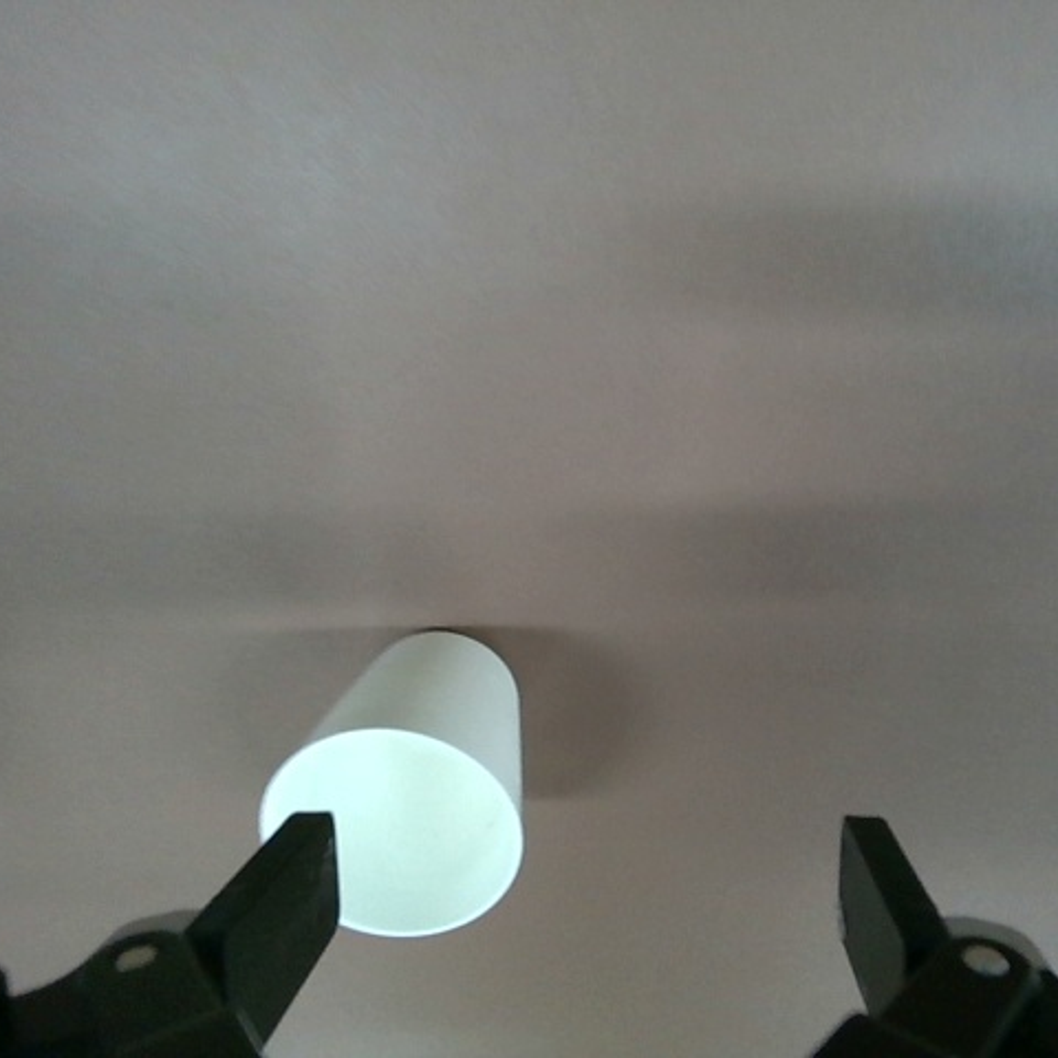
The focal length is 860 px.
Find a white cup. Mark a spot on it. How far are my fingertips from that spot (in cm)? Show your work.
Where the fingertips would meet: at (588, 861), depth ≈ 16.4 cm
White cup: at (441, 843), depth ≈ 26.4 cm
Ahead = object depth − fingertip depth = 26.4 − 16.4 = 10.0 cm
Right of the fingertips ≈ -5.2 cm
Down from the fingertips ≈ 3.2 cm
Distance = √(ahead² + right² + down²) = √(10.0² + (-5.2)² + 3.2²) = 11.7 cm
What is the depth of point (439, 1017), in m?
0.395
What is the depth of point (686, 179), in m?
0.267
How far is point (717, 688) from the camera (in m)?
0.335
